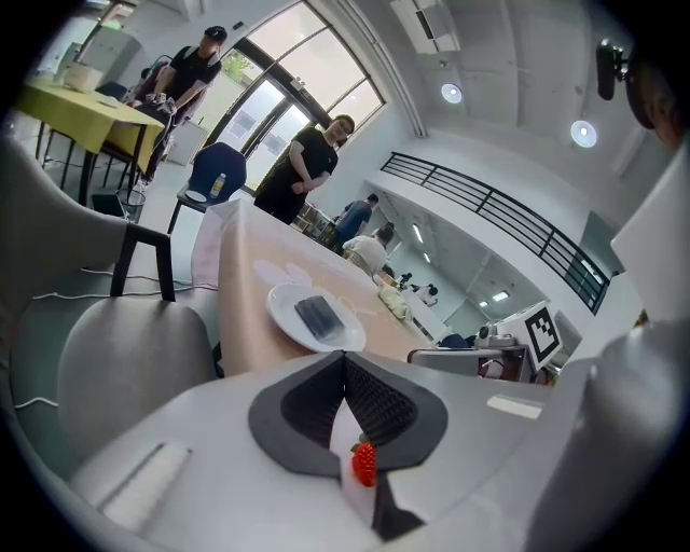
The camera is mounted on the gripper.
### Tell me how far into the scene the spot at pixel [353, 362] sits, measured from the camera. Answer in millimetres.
~90mm

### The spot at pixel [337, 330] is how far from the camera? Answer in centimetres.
~22.8cm

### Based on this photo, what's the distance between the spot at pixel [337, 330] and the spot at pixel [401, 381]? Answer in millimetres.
~172mm

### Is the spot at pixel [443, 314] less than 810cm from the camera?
yes

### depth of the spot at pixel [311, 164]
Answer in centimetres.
~124.2cm

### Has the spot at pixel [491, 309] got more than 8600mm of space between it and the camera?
no

